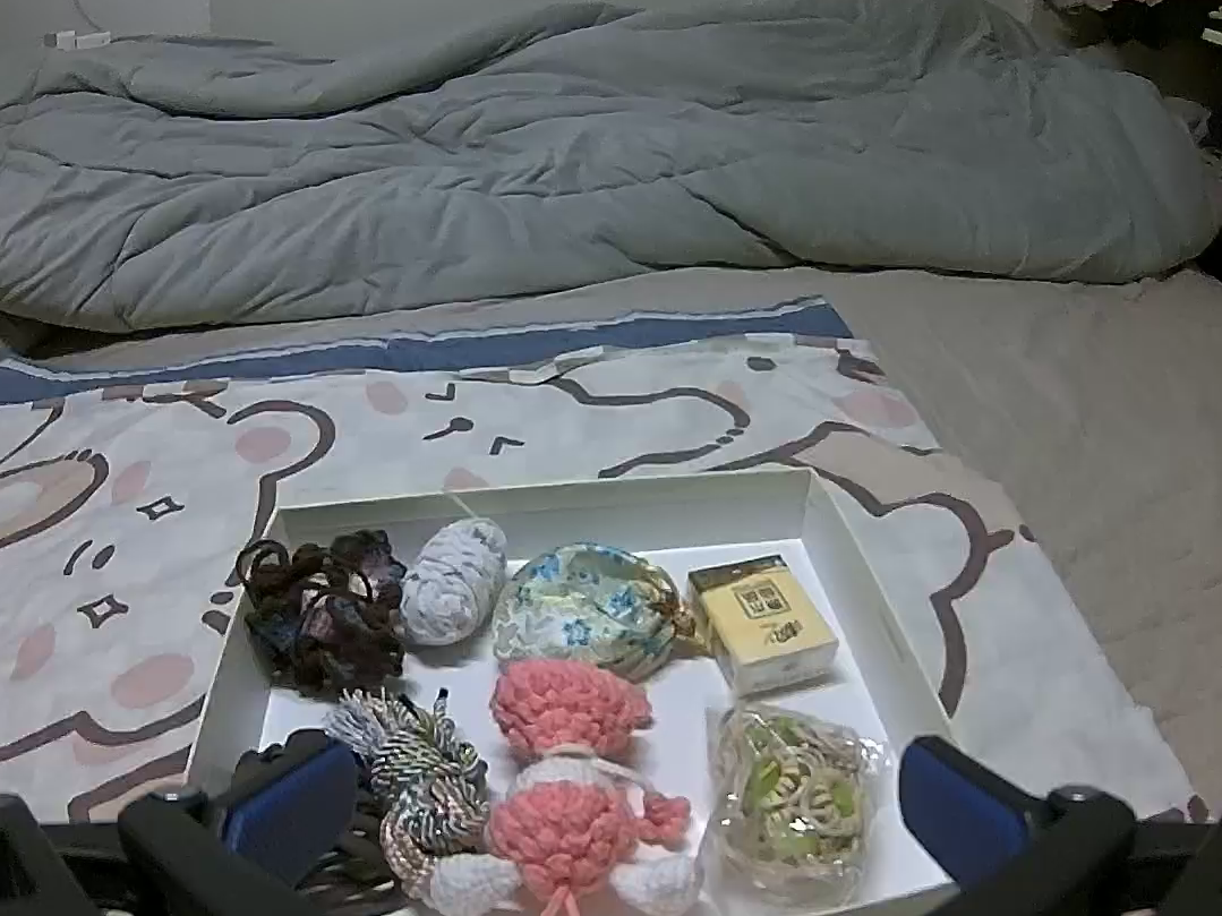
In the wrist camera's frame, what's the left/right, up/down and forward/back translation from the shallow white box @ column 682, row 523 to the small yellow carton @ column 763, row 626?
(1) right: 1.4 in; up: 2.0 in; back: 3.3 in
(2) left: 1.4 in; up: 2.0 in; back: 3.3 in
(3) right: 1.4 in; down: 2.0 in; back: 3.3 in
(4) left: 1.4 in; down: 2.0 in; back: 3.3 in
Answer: (3)
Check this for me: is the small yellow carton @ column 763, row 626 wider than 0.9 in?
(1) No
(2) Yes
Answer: (2)
